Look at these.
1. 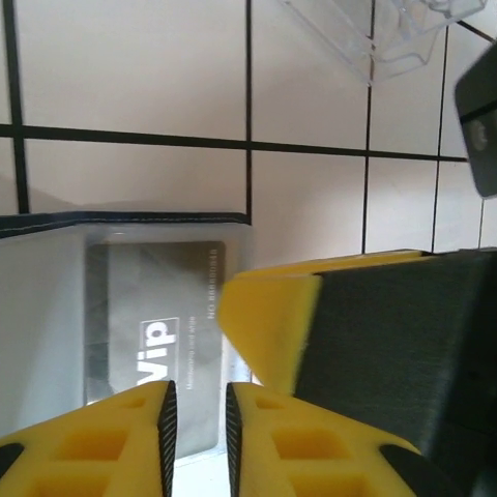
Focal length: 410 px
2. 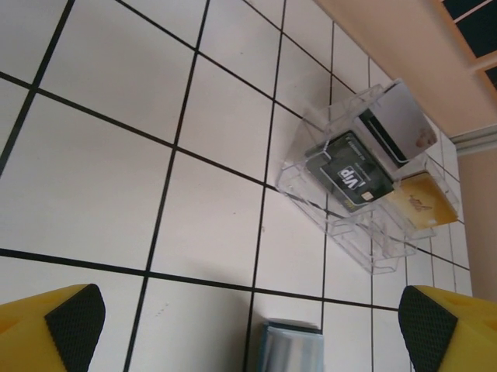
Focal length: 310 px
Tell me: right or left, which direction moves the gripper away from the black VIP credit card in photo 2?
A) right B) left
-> B
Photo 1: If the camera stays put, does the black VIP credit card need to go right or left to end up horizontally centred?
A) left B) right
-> B
